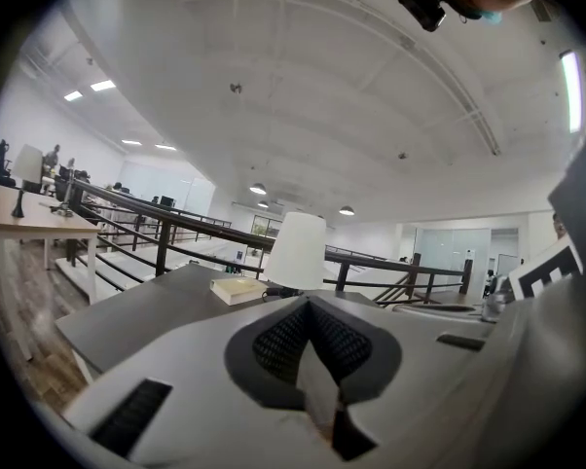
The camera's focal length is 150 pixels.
[request] How far away from the viewer does the white shade at (298, 252) sit? In centimetres, please.
[reply] 35
[request] Camera distance of the surface at (310, 191)? In centimetres, please.
[reply] 575
[request] Would you say the surface at (394, 273) or the surface at (237, 252) is farther from the camera?
[reply] surface at (237, 252)
